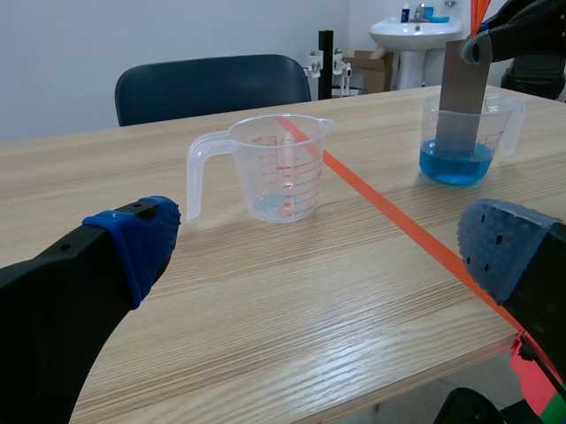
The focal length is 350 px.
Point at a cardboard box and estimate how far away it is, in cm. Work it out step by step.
Location: (378, 70)
Opposite edges: (366, 89), (368, 50)
Span in the image = sqrt((368 - 366)**2 + (89 - 50)**2) = 39 px
Real span ~ 28.1 cm
Depth = focal length * real span / span in the image = 350 * 28.1 / 39 = 252.2 cm
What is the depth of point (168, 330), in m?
0.235
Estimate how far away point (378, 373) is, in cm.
20.5
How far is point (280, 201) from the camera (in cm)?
32.0
